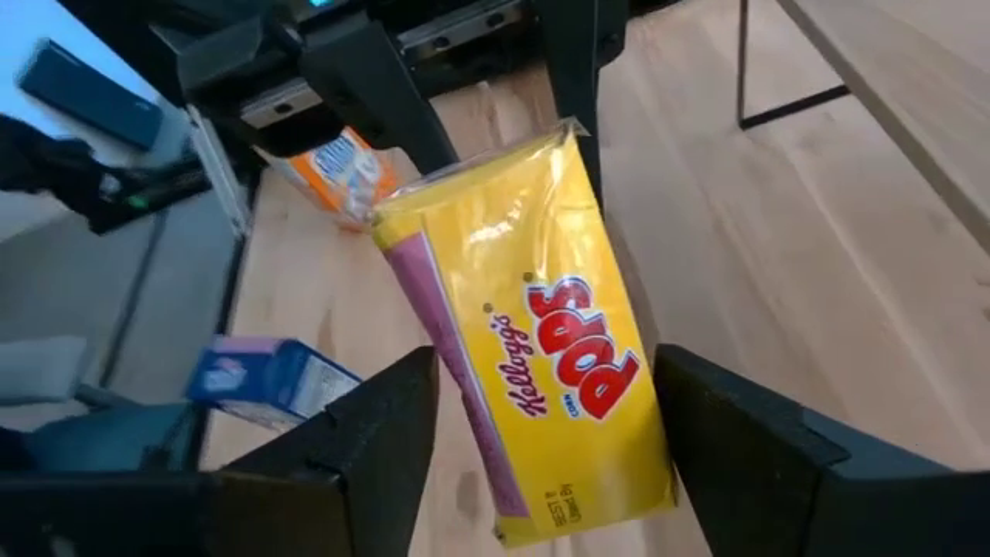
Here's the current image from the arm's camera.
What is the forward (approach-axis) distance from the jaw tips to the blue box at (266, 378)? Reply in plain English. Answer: In the pointing direction, the distance still to close between the jaws and the blue box at (266, 378) is 15.9 centimeters.
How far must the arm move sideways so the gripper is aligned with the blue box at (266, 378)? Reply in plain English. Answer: The arm's lateral step to align the jaws with the blue box at (266, 378) is 15.2 centimeters left.
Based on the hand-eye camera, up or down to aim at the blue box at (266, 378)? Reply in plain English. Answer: In the camera picture, the vertical way to aim at the blue box at (266, 378) is down.
